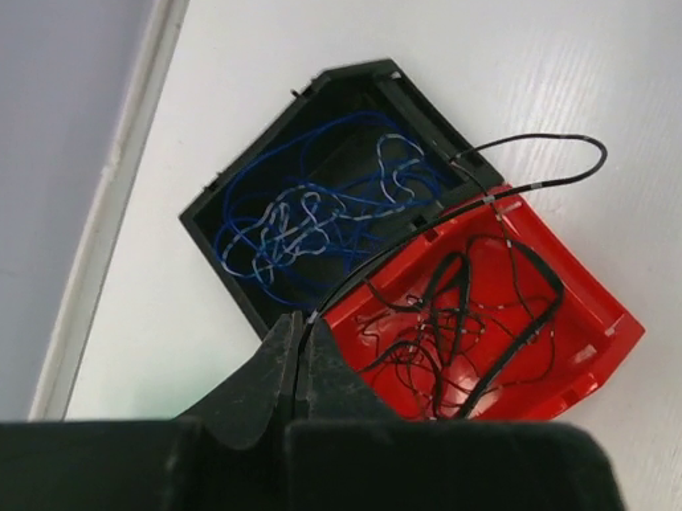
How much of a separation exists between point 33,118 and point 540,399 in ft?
1.396

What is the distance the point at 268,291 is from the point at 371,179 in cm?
11.4

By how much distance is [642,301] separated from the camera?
12.97 inches

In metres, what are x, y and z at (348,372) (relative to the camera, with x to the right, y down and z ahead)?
(0.001, 0.022, 0.098)

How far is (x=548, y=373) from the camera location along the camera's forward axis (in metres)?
0.333

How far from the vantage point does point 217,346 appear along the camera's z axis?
0.424 meters

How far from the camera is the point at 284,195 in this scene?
1.222ft

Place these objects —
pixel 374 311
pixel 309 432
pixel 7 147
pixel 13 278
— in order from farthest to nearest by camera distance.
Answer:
pixel 13 278
pixel 7 147
pixel 374 311
pixel 309 432

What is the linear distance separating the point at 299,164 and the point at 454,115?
0.384ft

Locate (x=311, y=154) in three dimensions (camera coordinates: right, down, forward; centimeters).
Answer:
(-2.1, -7.4, 38.1)

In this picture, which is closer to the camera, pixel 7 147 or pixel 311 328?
pixel 311 328

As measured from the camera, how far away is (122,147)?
0.489 metres

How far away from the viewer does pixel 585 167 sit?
1.137 feet

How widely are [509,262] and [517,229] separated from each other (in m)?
0.039

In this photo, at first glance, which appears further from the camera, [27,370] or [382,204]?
[27,370]

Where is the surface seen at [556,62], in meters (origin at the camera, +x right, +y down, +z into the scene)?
(0.147, -0.131, 0.358)

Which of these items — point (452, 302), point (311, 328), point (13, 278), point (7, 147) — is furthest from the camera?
point (13, 278)

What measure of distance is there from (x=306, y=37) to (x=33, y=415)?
436 millimetres

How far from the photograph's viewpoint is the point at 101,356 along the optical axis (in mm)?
462

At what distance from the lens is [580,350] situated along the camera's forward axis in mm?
329

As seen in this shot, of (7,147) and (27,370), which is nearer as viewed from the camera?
(7,147)

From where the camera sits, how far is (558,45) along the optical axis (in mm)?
359

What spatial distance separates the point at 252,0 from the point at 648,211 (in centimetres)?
34.7
